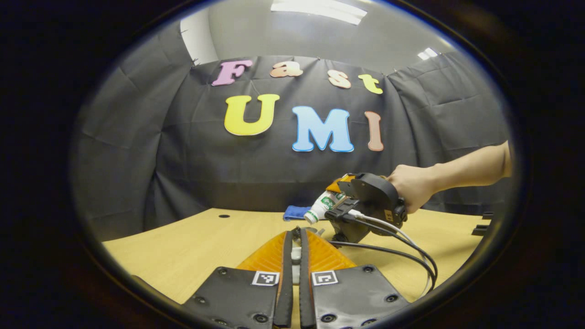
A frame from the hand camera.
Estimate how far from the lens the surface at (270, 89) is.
0.855 m
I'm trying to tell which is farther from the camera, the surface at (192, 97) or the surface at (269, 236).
the surface at (192, 97)
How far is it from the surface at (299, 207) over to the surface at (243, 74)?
1.164 m
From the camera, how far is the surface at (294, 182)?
0.803 m
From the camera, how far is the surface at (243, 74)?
0.865 m
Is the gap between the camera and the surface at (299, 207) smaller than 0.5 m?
no
